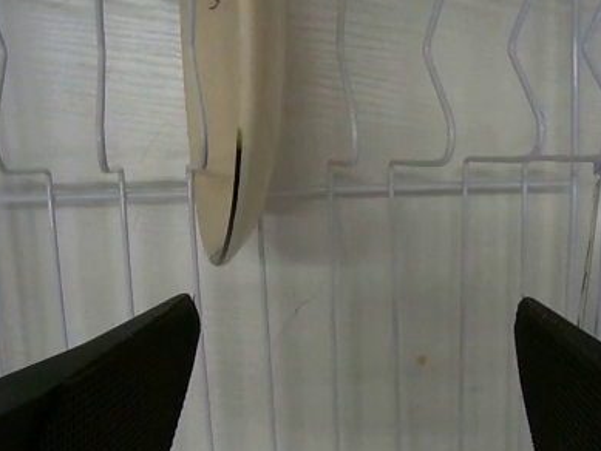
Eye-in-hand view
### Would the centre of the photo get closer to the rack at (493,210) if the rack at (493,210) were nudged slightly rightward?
no

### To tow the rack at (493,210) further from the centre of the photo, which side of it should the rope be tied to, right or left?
right

